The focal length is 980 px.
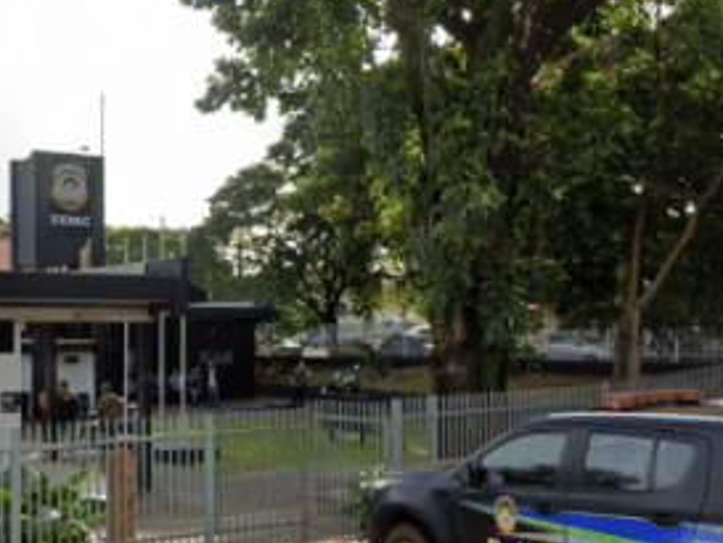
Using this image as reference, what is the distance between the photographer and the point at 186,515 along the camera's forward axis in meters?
10.6

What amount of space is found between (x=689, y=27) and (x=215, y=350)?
75.1 feet

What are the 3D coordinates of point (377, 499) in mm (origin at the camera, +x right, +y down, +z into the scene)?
(113, 2079, 8850)

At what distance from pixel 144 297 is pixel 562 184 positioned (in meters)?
6.78

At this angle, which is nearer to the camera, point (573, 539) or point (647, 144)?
point (573, 539)

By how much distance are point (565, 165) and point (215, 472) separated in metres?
7.94

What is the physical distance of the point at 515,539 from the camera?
7.66 meters

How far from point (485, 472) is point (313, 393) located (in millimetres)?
28301

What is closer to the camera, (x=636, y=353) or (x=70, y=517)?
(x=70, y=517)

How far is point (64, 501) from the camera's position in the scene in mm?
9608

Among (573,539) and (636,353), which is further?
(636,353)

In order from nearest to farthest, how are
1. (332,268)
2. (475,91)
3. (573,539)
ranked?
(573,539) < (475,91) < (332,268)

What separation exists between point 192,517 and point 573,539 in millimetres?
4806

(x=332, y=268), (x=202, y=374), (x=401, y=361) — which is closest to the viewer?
(x=202, y=374)

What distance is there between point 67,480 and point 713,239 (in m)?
13.7

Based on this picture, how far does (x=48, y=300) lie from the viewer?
1464cm

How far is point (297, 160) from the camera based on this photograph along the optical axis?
35566 millimetres

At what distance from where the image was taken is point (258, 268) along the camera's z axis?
137 ft

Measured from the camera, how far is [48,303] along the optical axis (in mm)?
14721

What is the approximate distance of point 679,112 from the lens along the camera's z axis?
58.2 feet

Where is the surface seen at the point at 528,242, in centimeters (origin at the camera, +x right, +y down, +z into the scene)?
(287, -46, 1817)

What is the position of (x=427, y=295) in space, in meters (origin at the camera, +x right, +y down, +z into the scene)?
(0.90, 0.39, 14.68)

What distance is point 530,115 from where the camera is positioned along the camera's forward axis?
1687 cm
